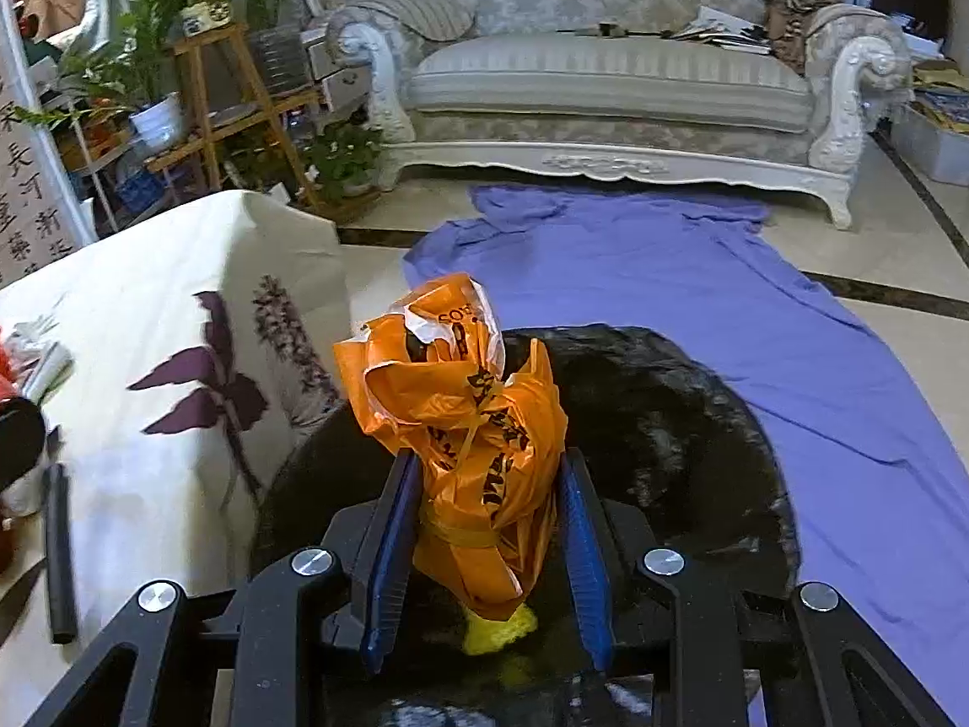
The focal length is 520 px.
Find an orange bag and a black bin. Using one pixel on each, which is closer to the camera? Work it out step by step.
Orange bag: at (469, 433), depth ≈ 10.7 cm
Black bin: at (701, 459), depth ≈ 28.4 cm
Compare the depths: 10.7 < 28.4
Closer to the camera: orange bag
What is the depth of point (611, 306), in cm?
119.8
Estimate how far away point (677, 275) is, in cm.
126.2
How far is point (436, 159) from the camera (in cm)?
171.7
